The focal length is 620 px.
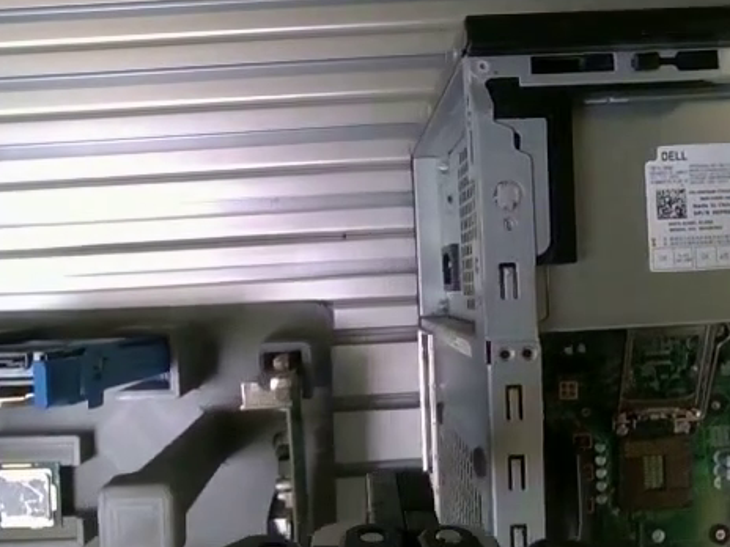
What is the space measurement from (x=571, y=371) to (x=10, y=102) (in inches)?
14.23

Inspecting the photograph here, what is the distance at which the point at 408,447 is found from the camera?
0.363 meters

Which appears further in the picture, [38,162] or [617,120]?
[38,162]

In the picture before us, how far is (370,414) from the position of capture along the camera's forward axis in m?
0.363

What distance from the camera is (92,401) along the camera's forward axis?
22.8 centimetres

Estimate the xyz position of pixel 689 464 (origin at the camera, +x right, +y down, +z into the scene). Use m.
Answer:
(0.186, 0.110, 0.354)

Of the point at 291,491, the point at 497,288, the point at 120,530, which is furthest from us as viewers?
the point at 291,491

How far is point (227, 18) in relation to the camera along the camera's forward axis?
0.367 metres

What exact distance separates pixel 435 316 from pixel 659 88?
0.161 m

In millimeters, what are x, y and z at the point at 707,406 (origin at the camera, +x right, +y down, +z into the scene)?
(193, 75, 351)

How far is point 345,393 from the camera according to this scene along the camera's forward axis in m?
0.364

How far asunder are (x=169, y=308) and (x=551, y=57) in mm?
251

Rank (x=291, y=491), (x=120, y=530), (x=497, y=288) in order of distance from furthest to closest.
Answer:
(x=291, y=491) → (x=120, y=530) → (x=497, y=288)

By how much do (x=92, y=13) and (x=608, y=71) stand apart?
0.987ft

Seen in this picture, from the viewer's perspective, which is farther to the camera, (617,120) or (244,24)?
(244,24)

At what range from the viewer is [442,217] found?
34.5 cm

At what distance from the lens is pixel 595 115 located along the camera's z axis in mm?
213

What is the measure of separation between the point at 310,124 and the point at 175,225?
0.099 m

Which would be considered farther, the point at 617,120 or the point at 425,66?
the point at 425,66

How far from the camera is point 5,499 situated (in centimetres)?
33.7

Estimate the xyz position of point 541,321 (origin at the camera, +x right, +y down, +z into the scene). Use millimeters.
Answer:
(59, 16, 209)

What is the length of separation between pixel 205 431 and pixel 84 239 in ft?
0.455

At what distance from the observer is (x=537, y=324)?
195 mm
